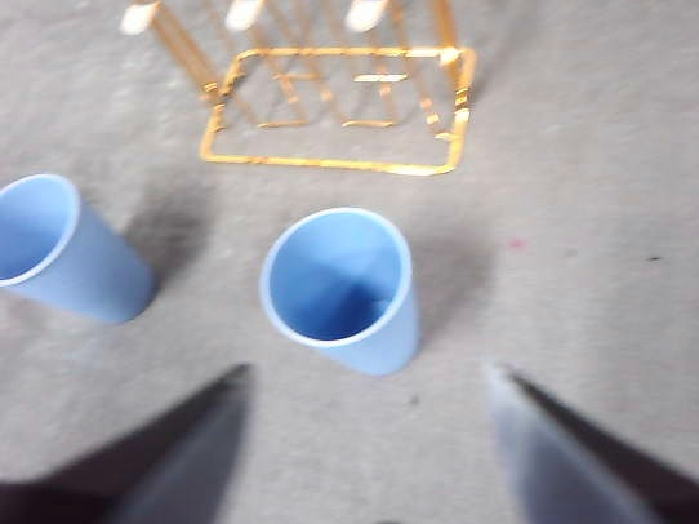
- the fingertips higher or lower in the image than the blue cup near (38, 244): Lower
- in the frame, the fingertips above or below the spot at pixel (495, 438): Above
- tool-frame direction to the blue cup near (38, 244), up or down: Down
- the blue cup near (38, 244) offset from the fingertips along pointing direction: 291 mm
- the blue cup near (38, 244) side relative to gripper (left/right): Left
